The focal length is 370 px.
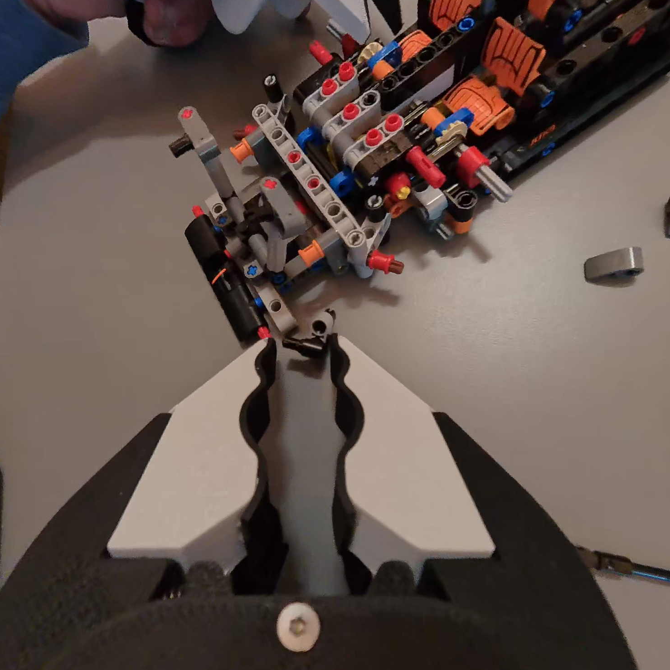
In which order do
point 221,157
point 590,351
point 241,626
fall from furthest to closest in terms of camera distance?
point 221,157, point 590,351, point 241,626

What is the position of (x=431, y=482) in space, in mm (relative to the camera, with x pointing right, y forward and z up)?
(19, 74, -31)

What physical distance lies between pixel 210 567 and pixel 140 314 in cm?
16.4

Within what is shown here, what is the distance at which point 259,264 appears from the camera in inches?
6.28

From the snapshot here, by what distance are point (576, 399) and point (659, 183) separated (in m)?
0.084

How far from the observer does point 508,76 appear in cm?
14.8

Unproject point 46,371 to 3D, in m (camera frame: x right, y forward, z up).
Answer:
(-0.163, 0.190, -0.021)

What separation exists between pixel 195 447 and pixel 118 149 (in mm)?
231

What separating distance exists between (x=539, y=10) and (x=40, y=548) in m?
0.195

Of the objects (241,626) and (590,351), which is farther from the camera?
(590,351)

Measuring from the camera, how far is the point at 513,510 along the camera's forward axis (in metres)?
0.070

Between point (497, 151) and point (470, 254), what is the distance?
1.47 inches

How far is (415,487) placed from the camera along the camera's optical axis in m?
0.073

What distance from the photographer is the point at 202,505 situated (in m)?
0.064

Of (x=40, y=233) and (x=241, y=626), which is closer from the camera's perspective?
(x=241, y=626)

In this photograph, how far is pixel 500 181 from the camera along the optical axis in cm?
13.6

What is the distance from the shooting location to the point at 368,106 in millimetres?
145

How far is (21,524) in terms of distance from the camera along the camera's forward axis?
0.163 metres

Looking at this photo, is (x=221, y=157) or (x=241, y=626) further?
(x=221, y=157)

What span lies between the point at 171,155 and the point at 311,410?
0.565 ft

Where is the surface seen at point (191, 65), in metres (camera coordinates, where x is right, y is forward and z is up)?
(-0.089, 0.235, 0.161)

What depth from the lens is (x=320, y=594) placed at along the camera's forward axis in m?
0.127

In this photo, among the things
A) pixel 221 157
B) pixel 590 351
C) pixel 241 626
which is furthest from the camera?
pixel 221 157
